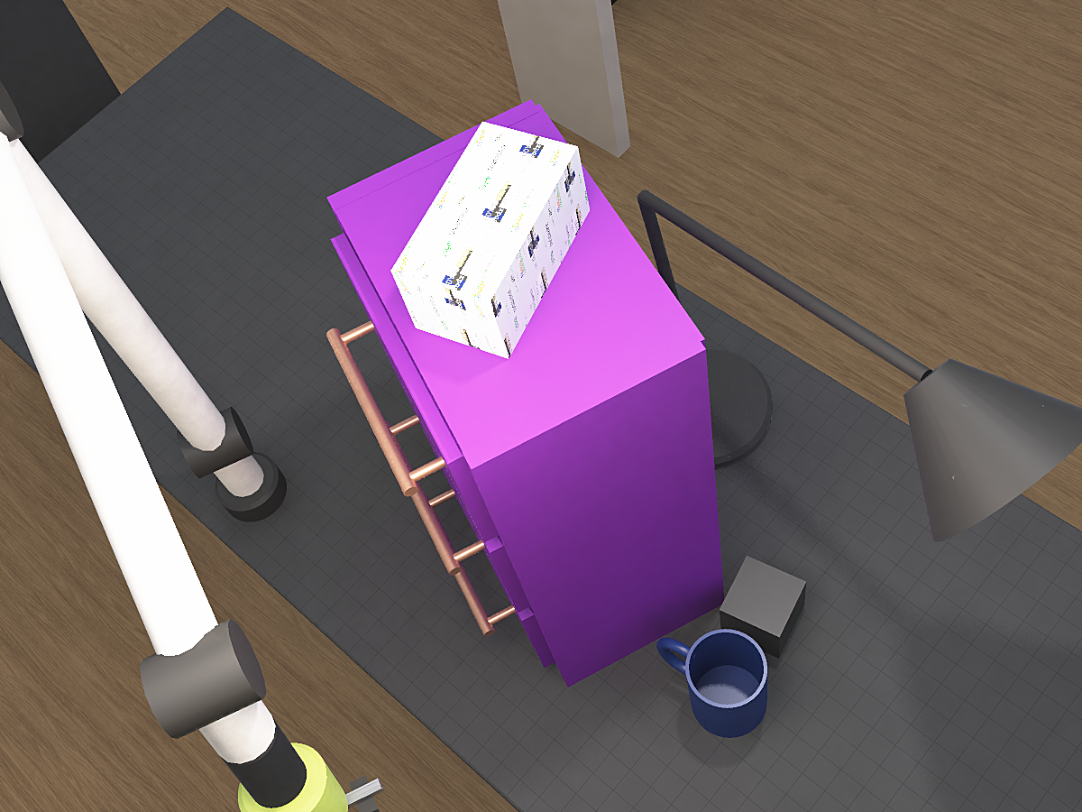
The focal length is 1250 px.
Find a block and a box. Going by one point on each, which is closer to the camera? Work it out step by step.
Block: at (764, 604), depth ≈ 112.7 cm
Box: at (493, 238), depth ≈ 79.0 cm
Compare the depths: 79.0 < 112.7
Answer: box
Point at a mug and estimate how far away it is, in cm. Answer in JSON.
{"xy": [722, 679], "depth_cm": 115.4}
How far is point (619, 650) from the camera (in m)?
1.16
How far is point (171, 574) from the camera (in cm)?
76.0
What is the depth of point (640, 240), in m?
2.52
